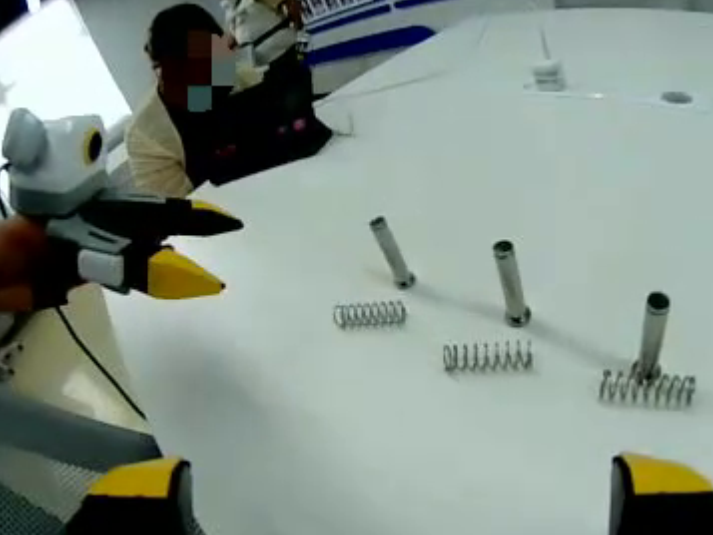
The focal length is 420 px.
By my estimate, the pins located at x=510, y=282 are 220 mm from the camera.
The z-distance from the camera to pixel x=306, y=446 is 237 mm.
The pins located at x=510, y=282 and pixel x=202, y=276 sit about 179 mm from each other.
Depth comparison of pixel x=712, y=400 and pixel x=404, y=410: the farther is pixel x=404, y=410.
